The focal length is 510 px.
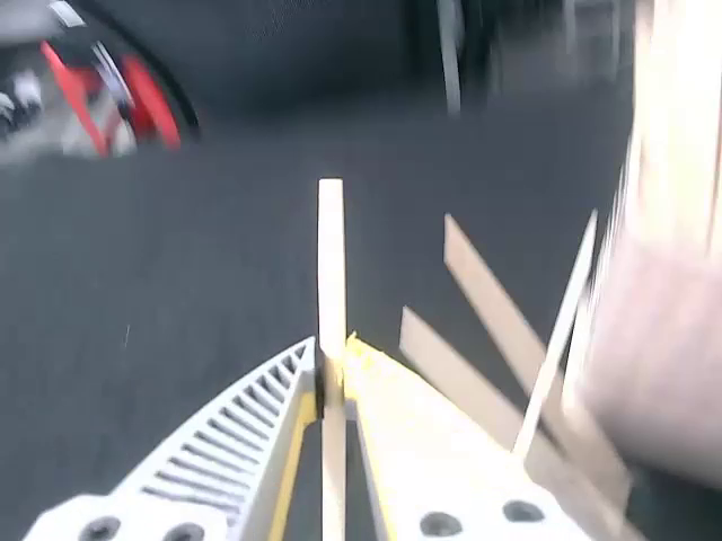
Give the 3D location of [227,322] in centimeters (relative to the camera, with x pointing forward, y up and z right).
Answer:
(37.6, -4.3, -8.9)

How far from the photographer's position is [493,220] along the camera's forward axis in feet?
1.24

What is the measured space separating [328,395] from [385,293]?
0.791 feet

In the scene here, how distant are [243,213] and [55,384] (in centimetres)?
19.1

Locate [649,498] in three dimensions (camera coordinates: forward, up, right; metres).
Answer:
(0.265, -0.121, 0.155)

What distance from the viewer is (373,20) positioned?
1.974ft

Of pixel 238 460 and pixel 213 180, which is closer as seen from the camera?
pixel 238 460

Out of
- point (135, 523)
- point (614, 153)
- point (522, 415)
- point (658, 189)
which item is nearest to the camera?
point (135, 523)

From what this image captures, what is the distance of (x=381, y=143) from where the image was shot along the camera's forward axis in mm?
444

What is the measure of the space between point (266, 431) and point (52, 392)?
13.77 inches

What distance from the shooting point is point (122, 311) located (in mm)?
403

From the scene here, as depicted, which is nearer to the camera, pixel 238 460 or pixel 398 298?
pixel 238 460

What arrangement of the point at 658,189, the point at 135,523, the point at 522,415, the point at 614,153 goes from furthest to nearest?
the point at 614,153, the point at 522,415, the point at 658,189, the point at 135,523

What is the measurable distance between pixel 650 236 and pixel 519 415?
0.476ft

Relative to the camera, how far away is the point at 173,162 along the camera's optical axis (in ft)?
1.62

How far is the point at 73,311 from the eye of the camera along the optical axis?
413 millimetres

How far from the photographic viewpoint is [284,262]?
1.304ft

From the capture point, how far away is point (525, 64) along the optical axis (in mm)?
1441

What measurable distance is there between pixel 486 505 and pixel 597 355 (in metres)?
0.22

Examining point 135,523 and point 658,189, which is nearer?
point 135,523

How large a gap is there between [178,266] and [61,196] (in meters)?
0.17

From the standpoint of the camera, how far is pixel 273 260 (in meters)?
0.40

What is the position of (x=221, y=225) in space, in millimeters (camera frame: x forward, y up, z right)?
(433, 32, -107)
